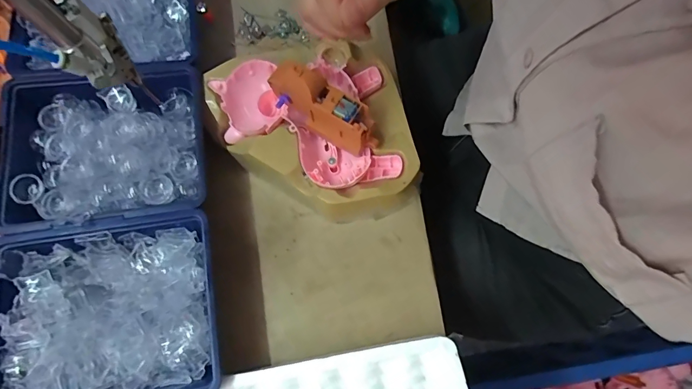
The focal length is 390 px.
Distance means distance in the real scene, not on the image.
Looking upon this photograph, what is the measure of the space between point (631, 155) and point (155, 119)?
0.36 metres

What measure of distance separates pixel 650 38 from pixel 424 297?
0.807 ft

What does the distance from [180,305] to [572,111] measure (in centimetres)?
30.4

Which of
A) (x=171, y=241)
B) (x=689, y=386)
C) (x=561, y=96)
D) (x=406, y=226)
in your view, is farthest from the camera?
(x=689, y=386)

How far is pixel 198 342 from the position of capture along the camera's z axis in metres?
0.30

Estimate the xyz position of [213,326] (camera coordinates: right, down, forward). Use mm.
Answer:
(-102, 101, 300)

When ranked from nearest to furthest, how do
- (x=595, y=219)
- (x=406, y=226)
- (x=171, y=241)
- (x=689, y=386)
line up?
(x=595, y=219), (x=171, y=241), (x=406, y=226), (x=689, y=386)

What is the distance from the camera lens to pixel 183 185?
33.9 centimetres

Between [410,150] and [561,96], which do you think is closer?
[561,96]

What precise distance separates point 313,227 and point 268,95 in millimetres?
136

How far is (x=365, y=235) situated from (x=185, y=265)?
6.33 inches

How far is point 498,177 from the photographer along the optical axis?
38.3cm

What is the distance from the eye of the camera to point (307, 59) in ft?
1.22

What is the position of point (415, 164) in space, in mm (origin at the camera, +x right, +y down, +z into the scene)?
(62, -27, 349)

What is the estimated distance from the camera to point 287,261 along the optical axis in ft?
1.20

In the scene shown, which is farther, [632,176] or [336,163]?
[336,163]

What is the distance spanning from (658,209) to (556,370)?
491 millimetres

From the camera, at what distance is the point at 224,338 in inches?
13.45

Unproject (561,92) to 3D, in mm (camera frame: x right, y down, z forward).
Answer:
(126, -59, 230)

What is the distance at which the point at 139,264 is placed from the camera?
327 millimetres

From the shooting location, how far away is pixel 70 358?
0.28 metres

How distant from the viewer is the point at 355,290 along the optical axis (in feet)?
1.17

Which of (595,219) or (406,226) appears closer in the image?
(595,219)
